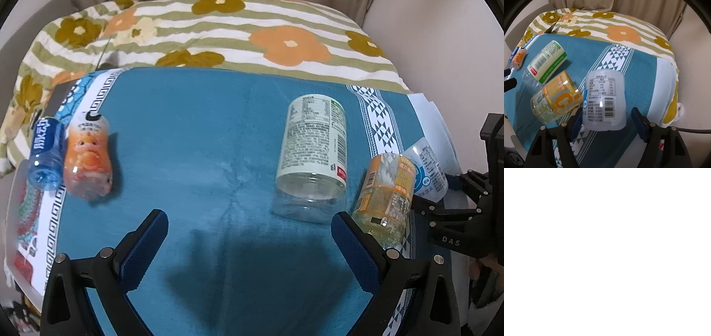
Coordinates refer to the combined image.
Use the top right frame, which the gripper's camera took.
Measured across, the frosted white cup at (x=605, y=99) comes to 0.052 m.
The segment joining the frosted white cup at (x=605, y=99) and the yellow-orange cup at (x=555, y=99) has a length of 0.063 m.
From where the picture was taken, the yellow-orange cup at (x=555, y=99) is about 0.085 m away.
